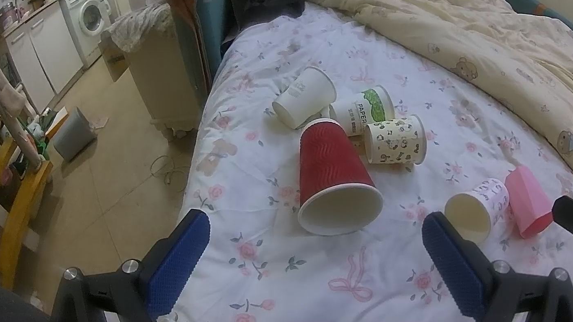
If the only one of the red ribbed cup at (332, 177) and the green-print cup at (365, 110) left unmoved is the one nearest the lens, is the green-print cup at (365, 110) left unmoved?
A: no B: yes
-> A
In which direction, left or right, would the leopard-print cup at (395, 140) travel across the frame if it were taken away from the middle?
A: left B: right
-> B
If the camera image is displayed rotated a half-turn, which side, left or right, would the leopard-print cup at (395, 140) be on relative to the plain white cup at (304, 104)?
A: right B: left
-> B
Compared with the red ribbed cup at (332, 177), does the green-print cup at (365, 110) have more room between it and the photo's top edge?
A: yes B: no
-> B
